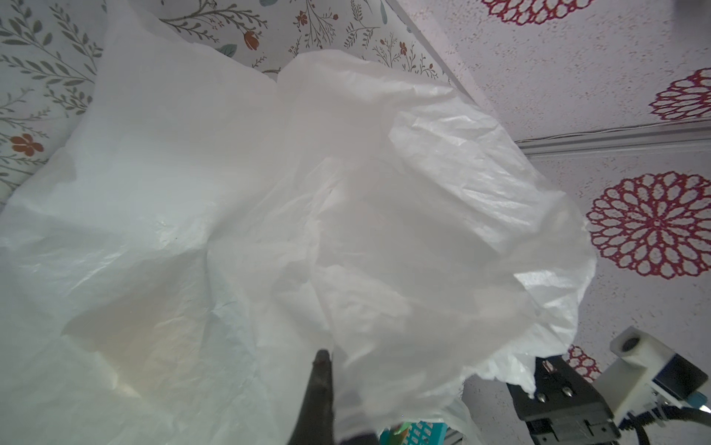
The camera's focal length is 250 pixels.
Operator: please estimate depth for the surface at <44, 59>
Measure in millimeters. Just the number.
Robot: 178
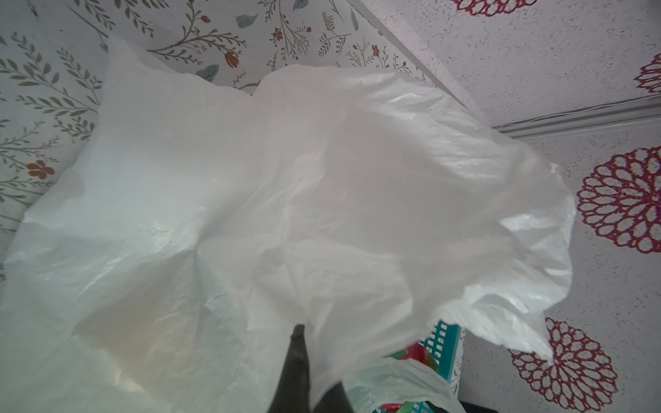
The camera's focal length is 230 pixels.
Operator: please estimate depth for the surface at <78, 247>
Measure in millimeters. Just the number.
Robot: 178
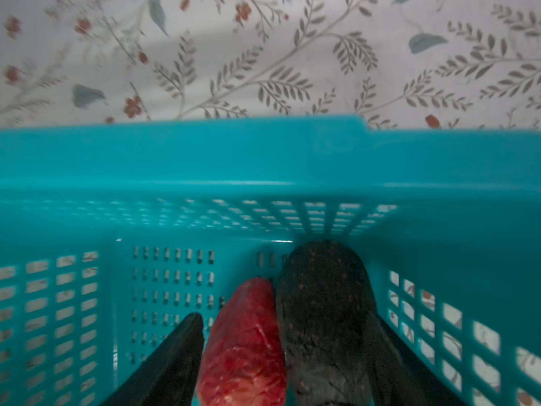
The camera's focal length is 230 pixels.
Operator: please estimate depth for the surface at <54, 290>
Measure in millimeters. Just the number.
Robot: 154
